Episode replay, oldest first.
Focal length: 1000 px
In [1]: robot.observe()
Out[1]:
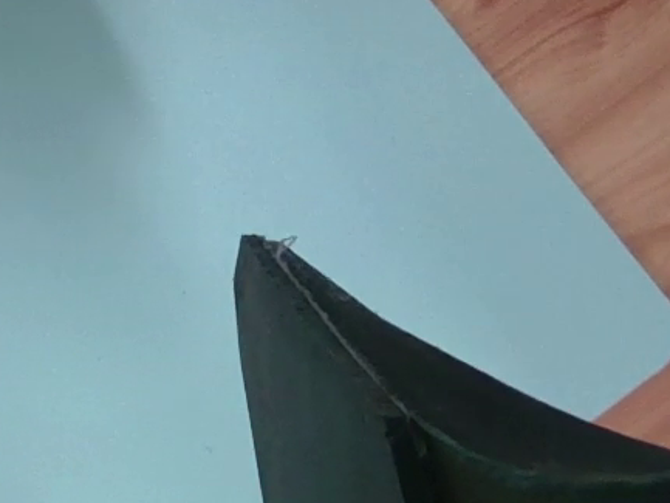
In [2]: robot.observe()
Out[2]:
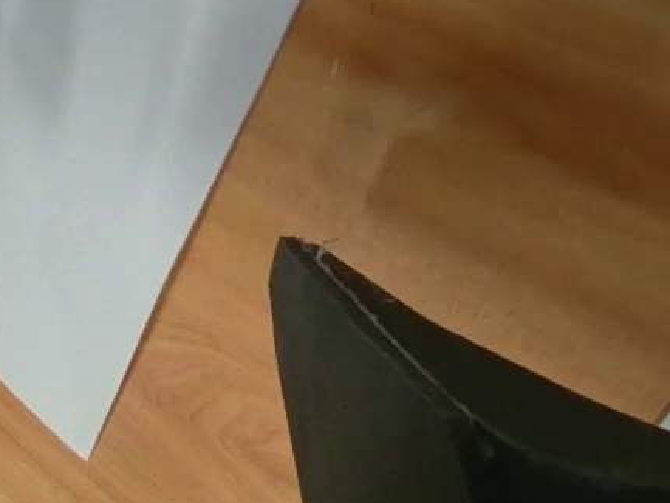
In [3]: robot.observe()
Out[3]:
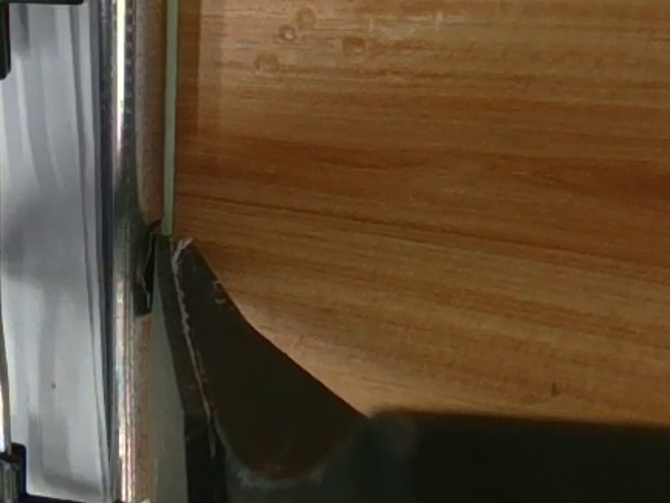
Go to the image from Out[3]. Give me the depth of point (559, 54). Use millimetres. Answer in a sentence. The distance between the lens and point (559, 54) is 122 mm.
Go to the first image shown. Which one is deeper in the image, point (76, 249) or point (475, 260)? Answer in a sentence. Of the two, point (475, 260) and point (76, 249), the farther is point (475, 260).
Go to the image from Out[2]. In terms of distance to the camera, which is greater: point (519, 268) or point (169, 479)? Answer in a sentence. Between point (519, 268) and point (169, 479), the object deeper in the scene is point (169, 479).
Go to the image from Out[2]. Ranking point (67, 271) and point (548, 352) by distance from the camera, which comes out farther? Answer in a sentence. Of point (67, 271) and point (548, 352), the one farther from the camera is point (67, 271).
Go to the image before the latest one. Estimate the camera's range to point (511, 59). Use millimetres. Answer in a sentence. The distance from the camera to point (511, 59) comes out to 141 mm.
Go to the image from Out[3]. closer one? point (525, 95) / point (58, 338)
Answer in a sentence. Looking at point (525, 95) and point (58, 338), the camera sits closer to point (525, 95).
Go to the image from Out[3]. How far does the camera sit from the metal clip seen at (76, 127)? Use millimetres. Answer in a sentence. Along the camera's viewing axis, the metal clip seen at (76, 127) is 132 mm out.
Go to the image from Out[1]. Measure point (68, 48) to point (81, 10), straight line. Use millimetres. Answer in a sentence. distance from point (68, 48) to point (81, 10) is roughly 8 mm
